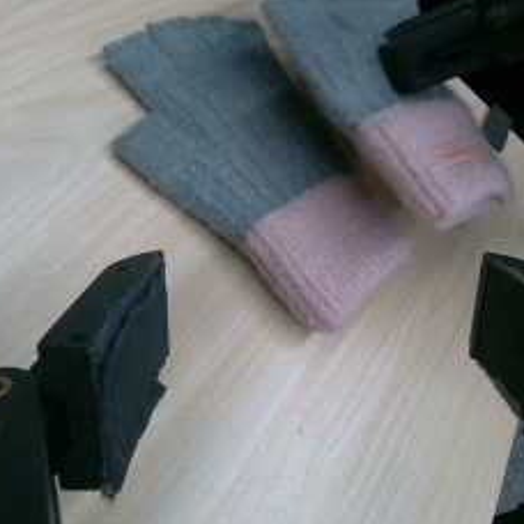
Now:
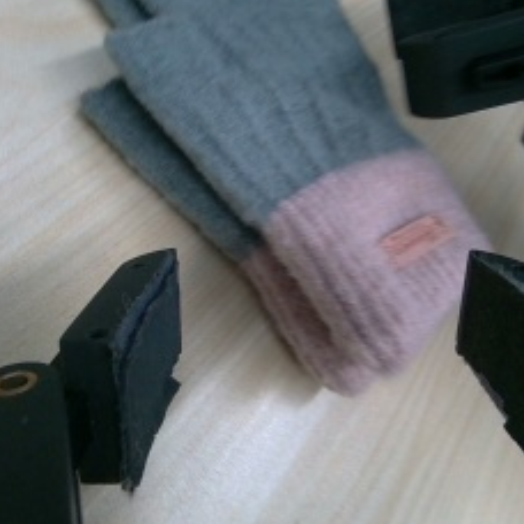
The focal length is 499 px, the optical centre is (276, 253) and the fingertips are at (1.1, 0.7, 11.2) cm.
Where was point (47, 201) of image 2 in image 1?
[98, 215]
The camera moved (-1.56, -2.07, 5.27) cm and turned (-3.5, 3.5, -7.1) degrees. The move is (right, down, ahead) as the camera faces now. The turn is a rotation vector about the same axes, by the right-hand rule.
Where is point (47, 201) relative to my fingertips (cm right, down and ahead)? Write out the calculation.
Same point in image 1: (98, 215)
Lens distortion: small
Corrected for the turn = (98, 215) rotated by (3.5, -3.5, 7.1) degrees = (70, 159)
Disparity in y = 159 - 201 = -42 px
Pixels from centre = 159 - 253 = -94 px
Depth = (focal length * move down - pixels from centre * move ahead) / disparity = (499 * (-2.07) - (-94) * 5.27) / (-42) = (-1032.93 - (-495.38)) / (-42) = -537.55 / (-42) = 12.8 cm
Right of the camera = (x - centre x) * depth / focal length = (47 - 276) * 12.8 / 499 = -5.9 cm
Down from the camera = (y - centre y) * depth / focal length = (201 - 253) * 12.8 / 499 = -1.3 cm
From the fingertips = (right, down, depth) - fingertips = (-5.9, -1.3, 12.8) - (1.1, 0.7, 11.2) = (-7.0, -2.0, 1.6) cm
Between the fingers? no
